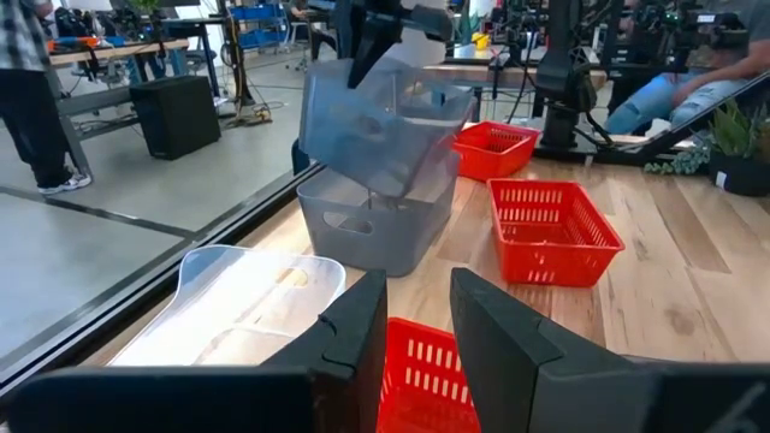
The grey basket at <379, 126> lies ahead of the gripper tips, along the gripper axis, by 0.249 metres.
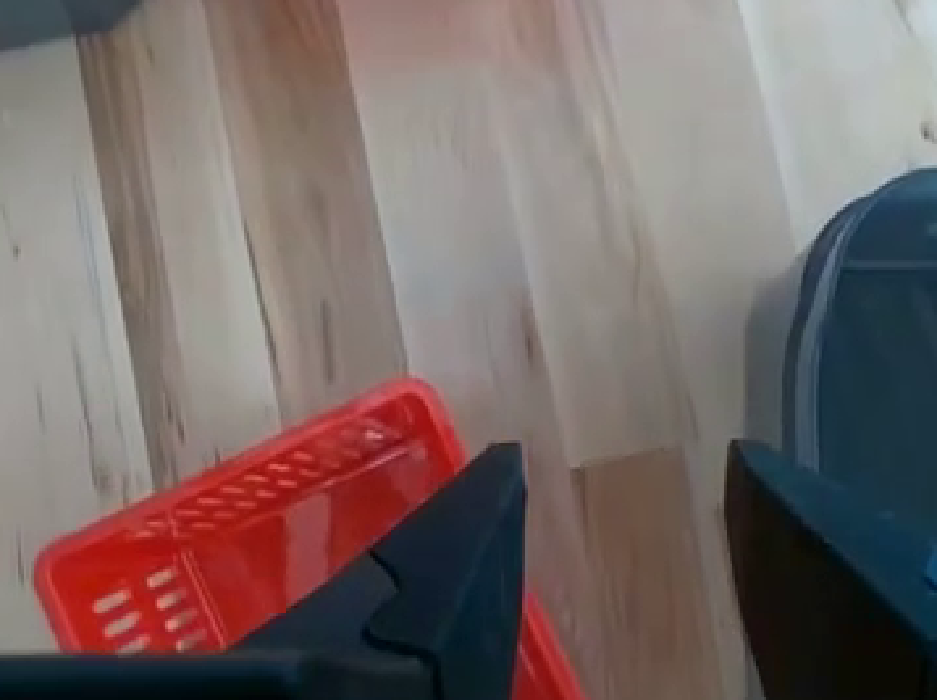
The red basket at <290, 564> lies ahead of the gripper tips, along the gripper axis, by 0.134 metres.
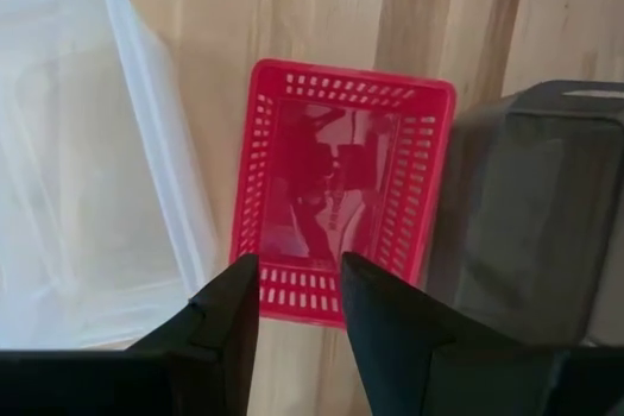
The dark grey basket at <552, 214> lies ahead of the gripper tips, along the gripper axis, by 0.160 metres.
